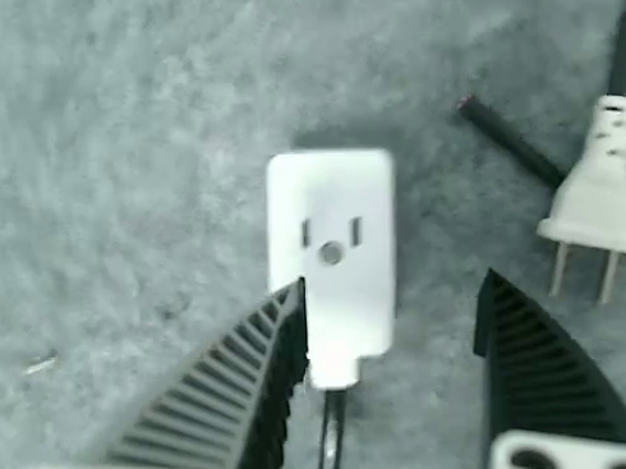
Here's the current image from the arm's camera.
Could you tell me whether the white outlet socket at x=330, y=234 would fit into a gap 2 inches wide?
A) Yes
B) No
A

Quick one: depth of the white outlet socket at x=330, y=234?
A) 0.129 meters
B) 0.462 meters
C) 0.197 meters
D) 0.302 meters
A

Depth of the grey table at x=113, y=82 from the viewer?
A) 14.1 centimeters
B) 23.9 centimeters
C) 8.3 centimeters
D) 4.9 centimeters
A

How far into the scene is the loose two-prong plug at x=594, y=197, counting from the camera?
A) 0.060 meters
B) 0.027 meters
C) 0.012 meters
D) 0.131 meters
D

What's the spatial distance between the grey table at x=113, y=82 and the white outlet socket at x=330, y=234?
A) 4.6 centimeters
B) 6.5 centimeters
B

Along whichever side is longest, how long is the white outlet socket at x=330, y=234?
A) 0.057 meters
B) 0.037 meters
A

